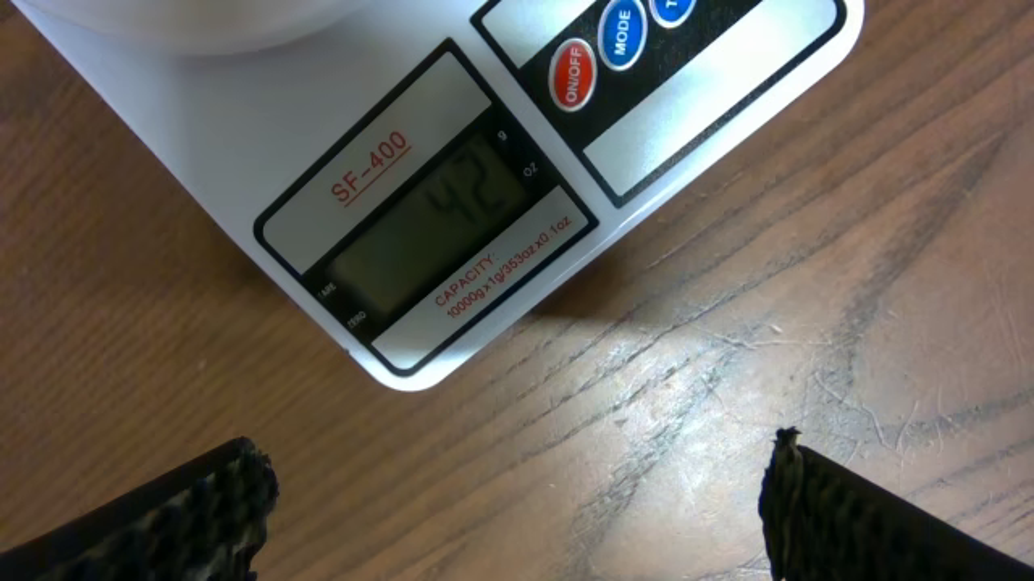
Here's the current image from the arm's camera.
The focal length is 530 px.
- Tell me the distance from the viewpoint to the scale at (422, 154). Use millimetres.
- That's 125 millimeters.
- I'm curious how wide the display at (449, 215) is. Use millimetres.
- Somewhere near 22 millimeters.
